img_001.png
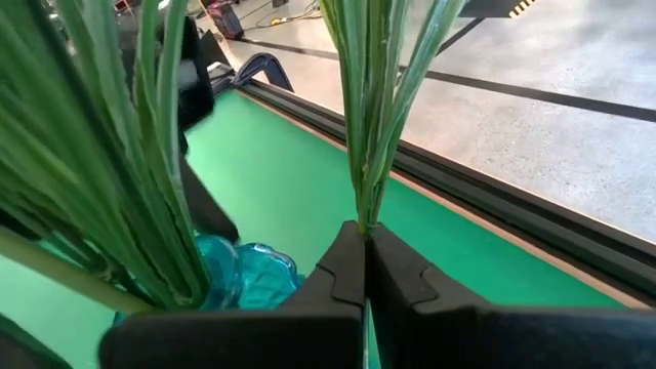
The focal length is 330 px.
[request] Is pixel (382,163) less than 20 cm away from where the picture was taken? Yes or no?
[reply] yes
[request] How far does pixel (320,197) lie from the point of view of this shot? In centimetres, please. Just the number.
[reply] 28.7
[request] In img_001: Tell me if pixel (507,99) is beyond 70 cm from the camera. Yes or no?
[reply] yes
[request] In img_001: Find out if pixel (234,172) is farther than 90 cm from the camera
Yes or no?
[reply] no
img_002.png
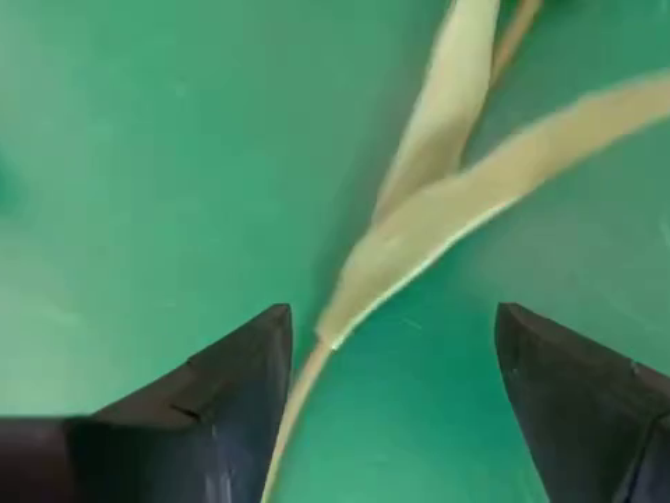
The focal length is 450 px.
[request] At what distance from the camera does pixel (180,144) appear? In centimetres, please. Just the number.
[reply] 14.5
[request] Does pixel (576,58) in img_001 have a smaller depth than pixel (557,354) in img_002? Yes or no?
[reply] no
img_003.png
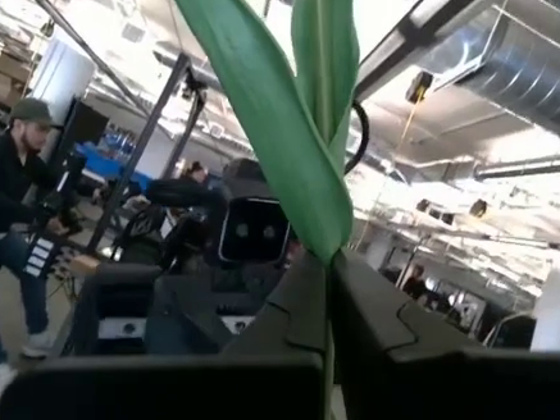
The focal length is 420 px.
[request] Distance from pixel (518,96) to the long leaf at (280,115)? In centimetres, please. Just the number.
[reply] 285.5
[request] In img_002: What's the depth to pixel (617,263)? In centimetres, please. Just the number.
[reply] 11.7
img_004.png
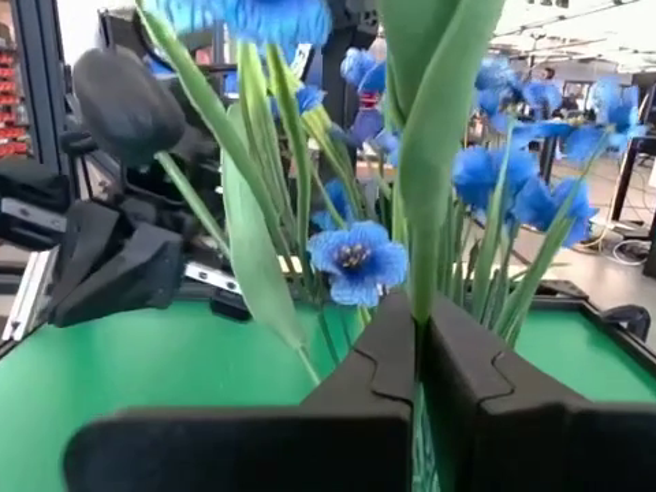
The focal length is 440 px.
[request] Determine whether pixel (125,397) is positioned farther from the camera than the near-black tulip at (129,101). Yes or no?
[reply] yes
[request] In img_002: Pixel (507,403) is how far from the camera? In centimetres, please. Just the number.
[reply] 12.1
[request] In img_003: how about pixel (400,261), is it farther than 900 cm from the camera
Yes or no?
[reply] no
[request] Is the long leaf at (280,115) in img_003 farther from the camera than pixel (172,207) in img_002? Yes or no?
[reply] no
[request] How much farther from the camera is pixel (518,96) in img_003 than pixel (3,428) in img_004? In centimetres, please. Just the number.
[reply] 208.4
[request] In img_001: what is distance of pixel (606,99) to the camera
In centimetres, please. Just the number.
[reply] 140.0
